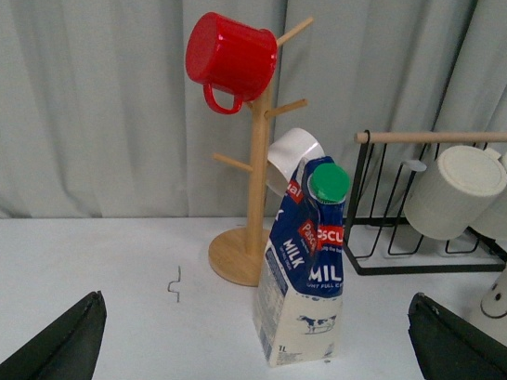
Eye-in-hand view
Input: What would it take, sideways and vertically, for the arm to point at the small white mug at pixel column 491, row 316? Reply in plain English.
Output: Needs 272 millimetres to the right and 204 millimetres down to point at the small white mug at pixel column 491, row 316.
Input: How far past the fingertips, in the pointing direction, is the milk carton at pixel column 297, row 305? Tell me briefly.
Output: 158 millimetres more.
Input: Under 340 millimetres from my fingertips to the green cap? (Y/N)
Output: Y.
